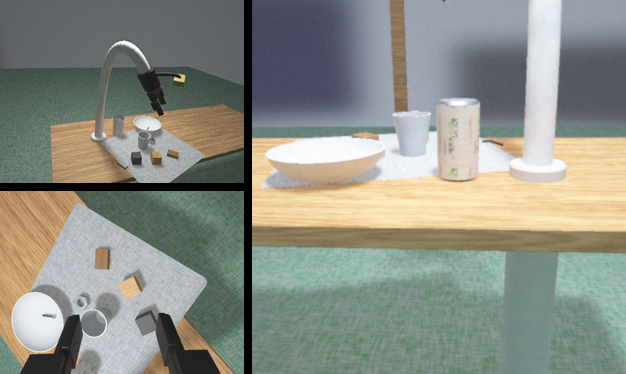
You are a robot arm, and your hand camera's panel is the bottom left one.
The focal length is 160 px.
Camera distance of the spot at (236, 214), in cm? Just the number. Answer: 96.4
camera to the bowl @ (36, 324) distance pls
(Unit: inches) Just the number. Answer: 21.1
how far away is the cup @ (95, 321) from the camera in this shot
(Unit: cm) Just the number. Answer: 47.2
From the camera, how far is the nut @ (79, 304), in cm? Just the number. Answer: 49.0
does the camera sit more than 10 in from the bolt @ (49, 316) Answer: Yes.
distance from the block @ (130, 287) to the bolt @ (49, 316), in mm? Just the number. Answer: 287
